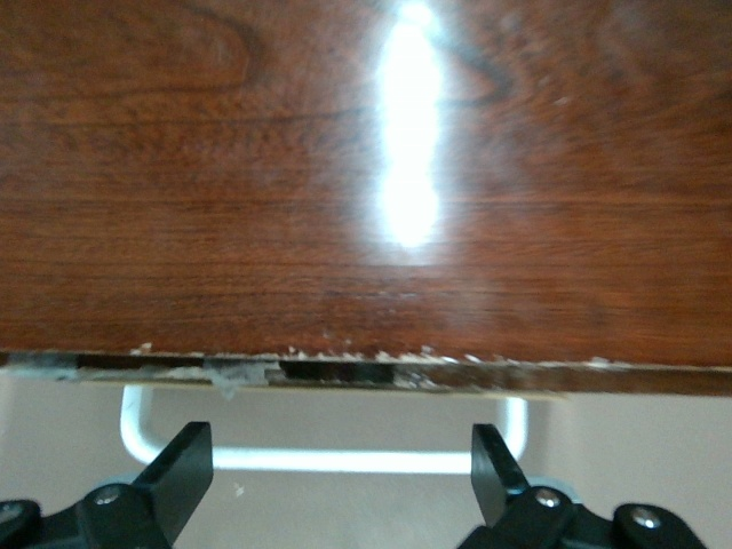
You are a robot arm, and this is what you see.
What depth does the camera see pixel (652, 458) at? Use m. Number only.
0.341

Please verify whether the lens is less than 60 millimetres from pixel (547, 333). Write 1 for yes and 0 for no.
0

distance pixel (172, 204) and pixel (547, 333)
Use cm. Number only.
12.4

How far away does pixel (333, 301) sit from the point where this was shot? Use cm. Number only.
13.5

